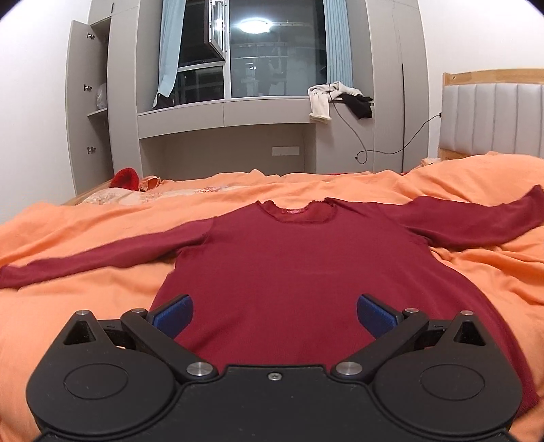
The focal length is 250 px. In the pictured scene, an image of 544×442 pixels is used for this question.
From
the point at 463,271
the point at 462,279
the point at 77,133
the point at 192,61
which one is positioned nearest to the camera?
the point at 462,279

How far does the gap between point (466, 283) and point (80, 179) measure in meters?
2.365

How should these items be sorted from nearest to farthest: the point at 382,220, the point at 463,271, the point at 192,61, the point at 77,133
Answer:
the point at 463,271, the point at 382,220, the point at 77,133, the point at 192,61

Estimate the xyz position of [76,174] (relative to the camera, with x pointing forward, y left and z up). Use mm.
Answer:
(1536, 1653, 495)

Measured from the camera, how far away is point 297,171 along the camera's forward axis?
7.778ft

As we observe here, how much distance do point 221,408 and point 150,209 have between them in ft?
2.031

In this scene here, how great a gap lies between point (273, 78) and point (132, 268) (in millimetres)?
2592

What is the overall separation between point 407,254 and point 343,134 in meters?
1.642

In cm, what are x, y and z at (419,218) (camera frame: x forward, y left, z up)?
(45.9, -28.1, 3.6)

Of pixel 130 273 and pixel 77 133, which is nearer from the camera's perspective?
pixel 130 273

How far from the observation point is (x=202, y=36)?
191.7cm

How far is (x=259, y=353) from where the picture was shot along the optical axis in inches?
7.67

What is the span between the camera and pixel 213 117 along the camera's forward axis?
1681 millimetres

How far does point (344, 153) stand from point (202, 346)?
1.861 meters

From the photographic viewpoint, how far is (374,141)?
179.9cm

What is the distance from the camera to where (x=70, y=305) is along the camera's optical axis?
0.750 feet

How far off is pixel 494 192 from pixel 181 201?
0.822 m

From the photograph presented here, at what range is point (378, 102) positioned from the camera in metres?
1.682

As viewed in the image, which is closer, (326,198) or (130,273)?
(130,273)

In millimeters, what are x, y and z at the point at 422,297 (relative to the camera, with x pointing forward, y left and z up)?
(248, -160, -69)

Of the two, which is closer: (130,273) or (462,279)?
(462,279)

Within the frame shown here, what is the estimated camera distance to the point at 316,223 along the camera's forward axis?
0.492 m

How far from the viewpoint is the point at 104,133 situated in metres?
1.840
